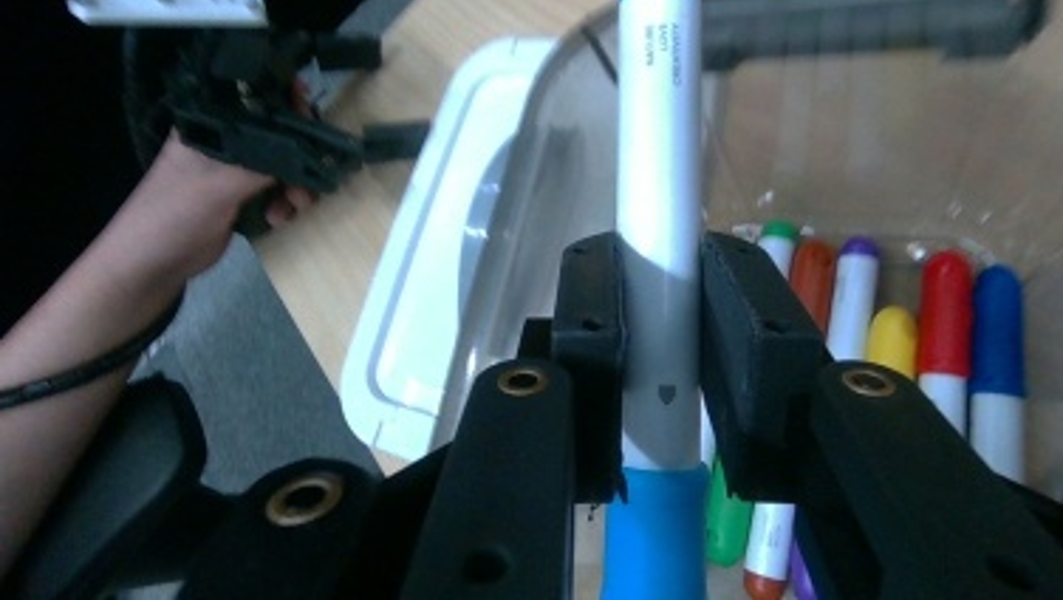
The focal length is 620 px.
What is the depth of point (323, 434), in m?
1.173
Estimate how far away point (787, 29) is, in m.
0.174
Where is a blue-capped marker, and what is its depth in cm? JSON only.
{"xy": [996, 380], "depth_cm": 20.7}
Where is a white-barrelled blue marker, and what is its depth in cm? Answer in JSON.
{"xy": [654, 522], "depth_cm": 9.2}
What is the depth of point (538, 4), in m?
0.383
